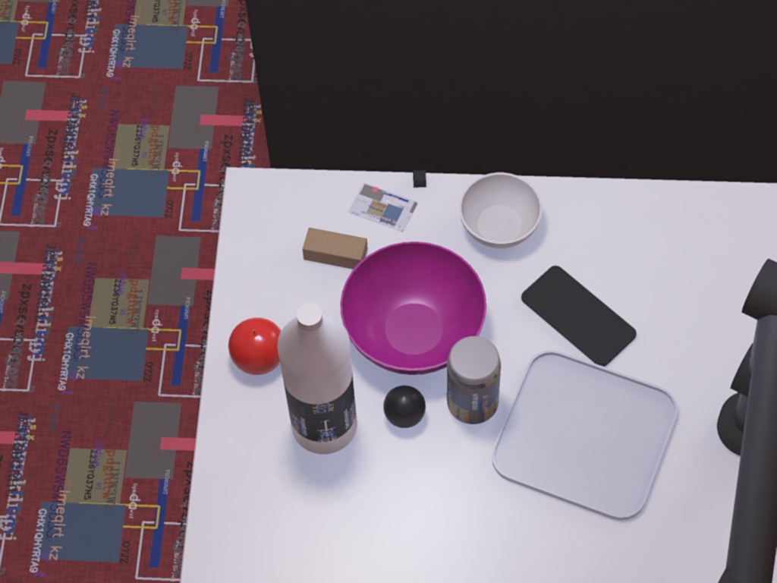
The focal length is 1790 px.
1. For this image, determine the depth of the phone located at x=578, y=316.
It's about 2.44 m away.
2. i need the depth for the bowl located at x=412, y=306
Estimated at 2.46 m.
3. Of the spot at pixel x=57, y=294 and the spot at pixel x=560, y=312, which has the smaller depth?
The spot at pixel x=560, y=312.
4. What depth does the camera see the spot at pixel x=445, y=253 at?
Looks like 2.43 m.
5. Please report the distance between the lens and the box located at x=334, y=248.
I'd estimate 2.48 m.
6. Please identify which of the spot at pixel x=520, y=162 and the spot at pixel x=297, y=565 is nearest the camera.
Should be the spot at pixel x=297, y=565.
7. Please give distance of the card located at x=383, y=207 from the box located at x=334, y=248.
Straight line: 0.11 m.
8. What's the as-the-crow-flies distance from the bowl located at x=412, y=306 to the phone located at x=578, y=316?
Straight line: 0.23 m.
